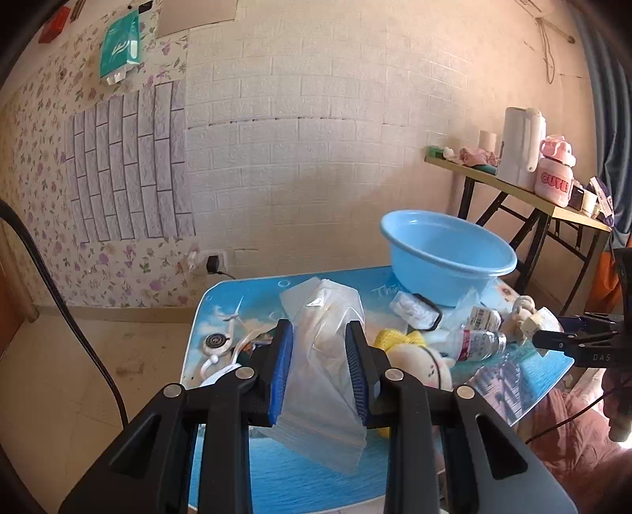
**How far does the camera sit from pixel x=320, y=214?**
about 876 millimeters

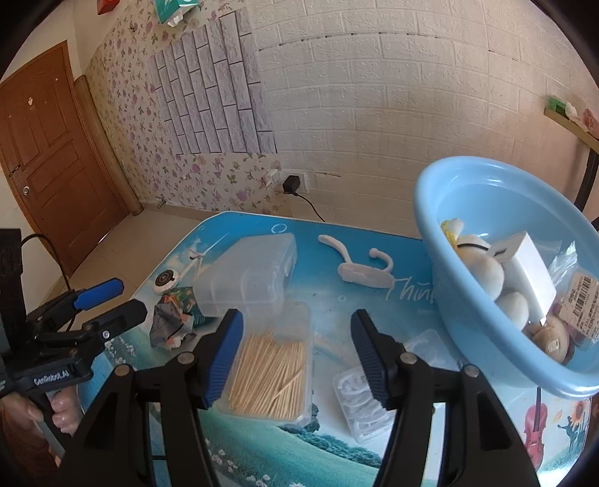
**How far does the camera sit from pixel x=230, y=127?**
about 790 millimeters

